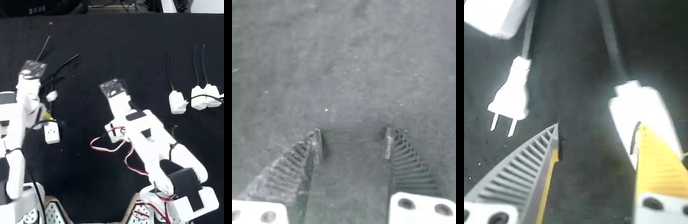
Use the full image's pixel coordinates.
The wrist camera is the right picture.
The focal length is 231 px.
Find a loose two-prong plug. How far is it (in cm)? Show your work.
Pixel: (511, 94)
Edges: (500, 89), (527, 104)
Size in pixels = √((527 − 500)² + (104 − 89)²) = 31 px
Actual size ≈ 2.2 cm
Depth = focal length × actual size / size in pixels = 231 × 2.2 / 31 = 16.4 cm
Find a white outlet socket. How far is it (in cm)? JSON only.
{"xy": [641, 107], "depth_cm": 15.7}
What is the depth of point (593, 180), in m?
0.174
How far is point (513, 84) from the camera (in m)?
0.160
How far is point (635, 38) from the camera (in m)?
0.152
